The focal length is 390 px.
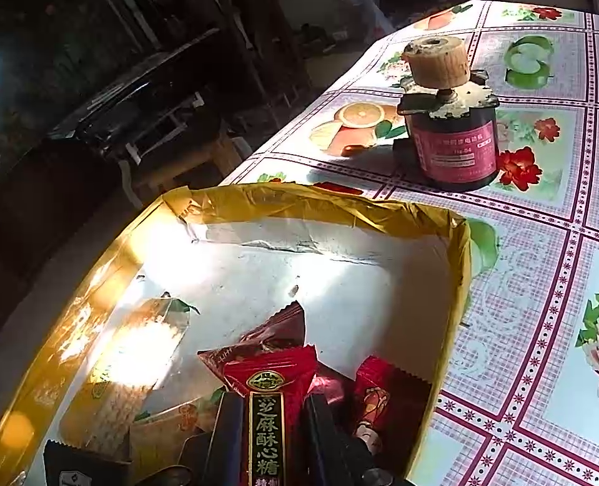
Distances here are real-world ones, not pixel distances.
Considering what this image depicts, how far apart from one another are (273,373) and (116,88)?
179.1cm

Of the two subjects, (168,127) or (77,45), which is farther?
(77,45)

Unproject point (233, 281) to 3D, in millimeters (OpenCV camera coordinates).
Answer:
(-39, 23, 224)

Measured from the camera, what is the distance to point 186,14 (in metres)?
2.694

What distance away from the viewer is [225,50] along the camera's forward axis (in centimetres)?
147.8

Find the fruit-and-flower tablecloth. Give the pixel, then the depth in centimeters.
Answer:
(587, 248), 16.1 centimeters

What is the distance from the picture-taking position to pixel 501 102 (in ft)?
0.878

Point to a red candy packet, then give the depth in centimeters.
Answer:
[268, 423], 11.4 centimeters

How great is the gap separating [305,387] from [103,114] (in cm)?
149.9

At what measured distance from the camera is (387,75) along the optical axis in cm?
37.9

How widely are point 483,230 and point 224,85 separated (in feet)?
5.177

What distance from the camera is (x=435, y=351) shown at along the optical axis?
15.2 cm

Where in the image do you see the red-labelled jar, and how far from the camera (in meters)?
(453, 136), 0.200 meters

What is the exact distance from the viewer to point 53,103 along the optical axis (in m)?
2.331

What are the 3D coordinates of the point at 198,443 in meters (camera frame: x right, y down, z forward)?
(-0.026, 0.052, 0.087)

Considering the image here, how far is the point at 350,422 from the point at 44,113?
307.0 centimetres

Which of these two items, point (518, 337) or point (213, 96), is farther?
point (213, 96)

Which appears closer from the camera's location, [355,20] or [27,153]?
[355,20]

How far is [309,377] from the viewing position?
13.2 cm

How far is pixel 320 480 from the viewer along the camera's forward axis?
0.242 feet
